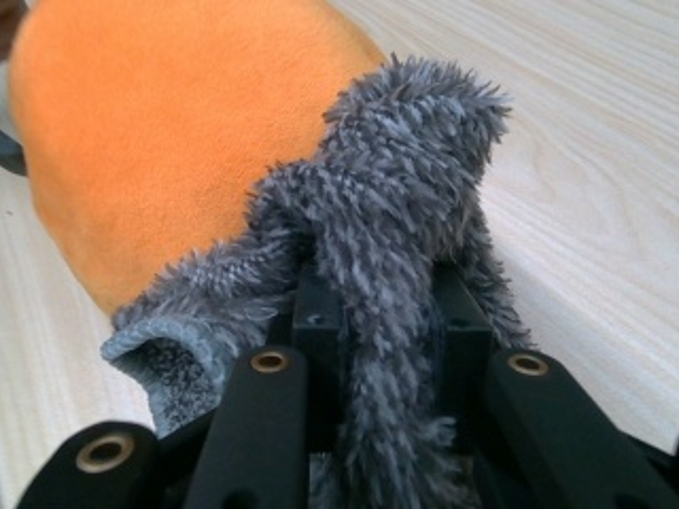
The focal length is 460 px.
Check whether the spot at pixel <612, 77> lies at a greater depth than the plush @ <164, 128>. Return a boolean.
True
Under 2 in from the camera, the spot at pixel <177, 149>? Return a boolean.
False
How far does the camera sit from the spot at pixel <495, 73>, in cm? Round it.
23 cm
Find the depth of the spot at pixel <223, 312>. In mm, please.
87 mm
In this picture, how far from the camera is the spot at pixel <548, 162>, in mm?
198 mm
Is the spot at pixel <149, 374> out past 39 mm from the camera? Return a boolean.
True
